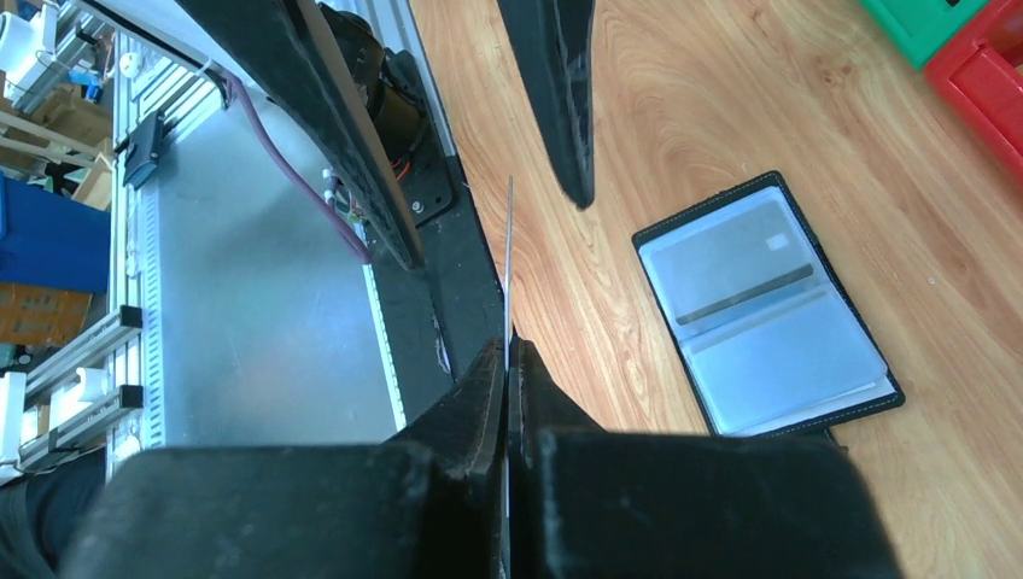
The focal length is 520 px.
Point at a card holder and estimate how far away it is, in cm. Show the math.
Pixel: (776, 346)
Endpoints: (706, 201), (815, 430)
Apparent size = √((815 − 706)² + (430 − 201)²) = 254 px
True size ≈ 15.6 cm
Depth = focal length × true size ÷ apparent size = 520 × 15.6 ÷ 254 = 31.9 cm
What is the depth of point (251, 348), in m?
0.56
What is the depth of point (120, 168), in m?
0.79
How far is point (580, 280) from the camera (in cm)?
39.2
